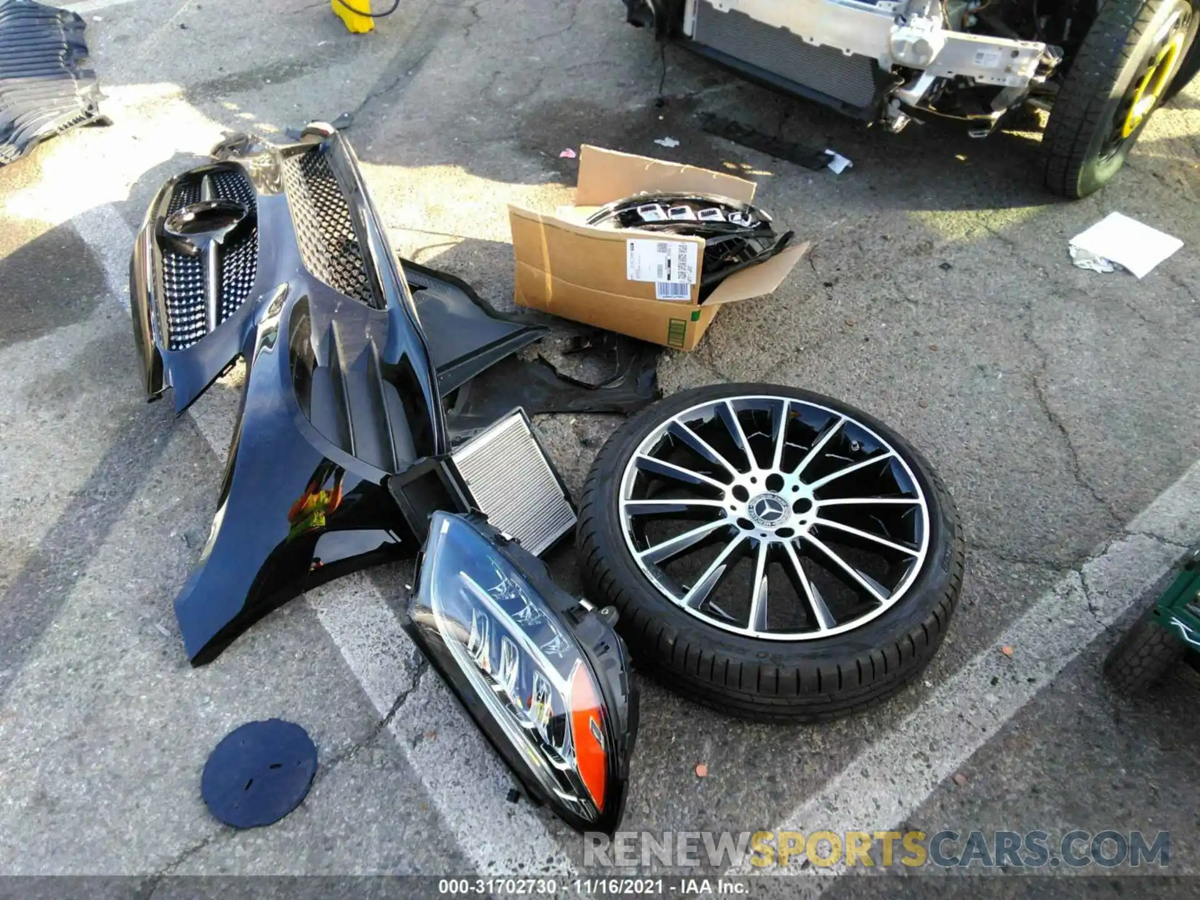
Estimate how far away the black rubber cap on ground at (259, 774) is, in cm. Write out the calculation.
Opposite edges: (201, 774), (316, 774)
Physical span ≈ 30.6 cm
Span in pixels = 316 - 201 = 115 px
Focal length ≈ 800 px
Distance from the camera = focal length · physical span / span in pixels = 800 · 30.6 / 115 = 212.9 cm
